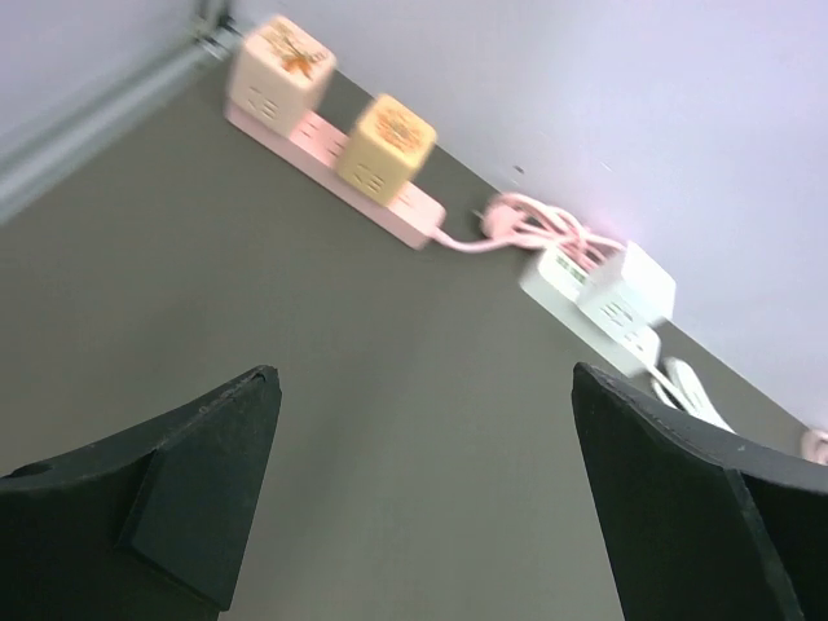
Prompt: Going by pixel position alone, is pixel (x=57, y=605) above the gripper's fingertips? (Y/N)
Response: N

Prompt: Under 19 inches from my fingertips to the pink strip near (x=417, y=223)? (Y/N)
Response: Y

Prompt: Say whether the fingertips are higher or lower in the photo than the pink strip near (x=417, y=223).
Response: lower

